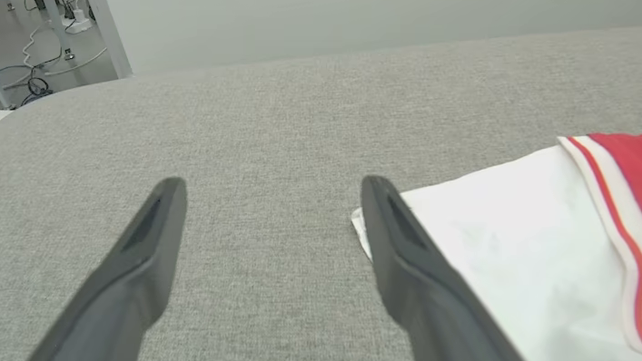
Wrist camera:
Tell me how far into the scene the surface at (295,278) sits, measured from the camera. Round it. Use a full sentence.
From the viewpoint of this photo, the surface at (295,278) is 21 centimeters away.
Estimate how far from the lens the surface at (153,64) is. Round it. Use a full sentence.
The range from the camera to the surface at (153,64) is 68 centimeters.
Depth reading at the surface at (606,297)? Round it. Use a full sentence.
Judging by eye, the surface at (606,297) is 20 centimeters from the camera.
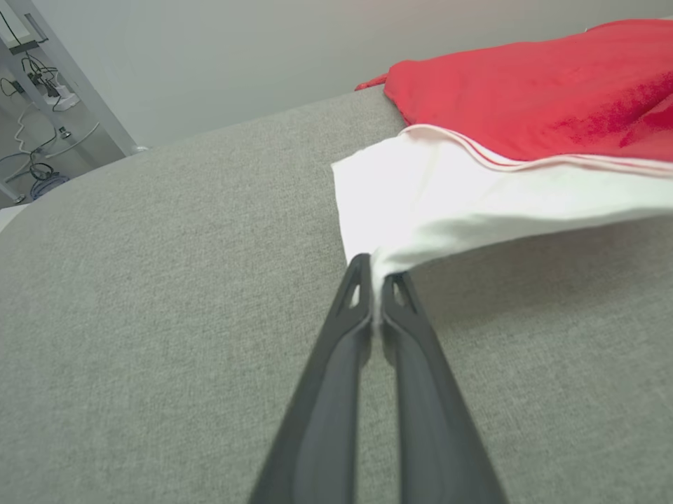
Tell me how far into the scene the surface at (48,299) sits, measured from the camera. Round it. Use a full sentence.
From the viewpoint of this photo, the surface at (48,299) is 23 centimeters away.
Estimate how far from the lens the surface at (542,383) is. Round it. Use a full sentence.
The range from the camera to the surface at (542,383) is 13 centimeters.
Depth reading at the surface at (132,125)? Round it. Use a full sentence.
Judging by eye, the surface at (132,125) is 56 centimeters from the camera.
